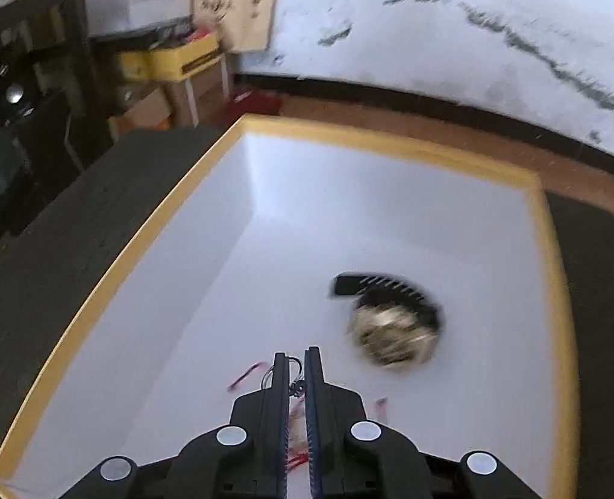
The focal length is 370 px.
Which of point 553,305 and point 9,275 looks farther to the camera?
point 9,275

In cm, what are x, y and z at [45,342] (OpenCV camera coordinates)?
(-23.2, 8.0, 26.1)

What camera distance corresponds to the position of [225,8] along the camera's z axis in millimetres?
1227

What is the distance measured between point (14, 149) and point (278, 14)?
116.7 centimetres

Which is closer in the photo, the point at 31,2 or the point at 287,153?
the point at 287,153

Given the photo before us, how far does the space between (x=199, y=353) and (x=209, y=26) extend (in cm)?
146.5

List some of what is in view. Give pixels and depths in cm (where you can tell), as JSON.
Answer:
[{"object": "red-cord pendant", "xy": [296, 391]}, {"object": "gold ornament", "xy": [389, 325], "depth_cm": 23.9}]

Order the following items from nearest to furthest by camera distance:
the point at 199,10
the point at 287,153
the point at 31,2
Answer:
the point at 287,153
the point at 31,2
the point at 199,10

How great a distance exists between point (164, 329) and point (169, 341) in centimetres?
1.6

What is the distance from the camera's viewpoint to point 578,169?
4.329 ft

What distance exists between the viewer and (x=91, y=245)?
34.2 cm

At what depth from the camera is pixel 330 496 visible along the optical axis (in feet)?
0.197

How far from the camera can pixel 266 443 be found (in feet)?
0.247

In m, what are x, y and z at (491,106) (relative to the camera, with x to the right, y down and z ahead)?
(0.798, -0.624, 1.371)

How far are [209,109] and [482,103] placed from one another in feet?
3.721

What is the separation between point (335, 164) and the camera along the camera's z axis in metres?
0.301

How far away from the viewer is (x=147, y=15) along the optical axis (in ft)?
3.254

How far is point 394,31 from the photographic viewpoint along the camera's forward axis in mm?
1286
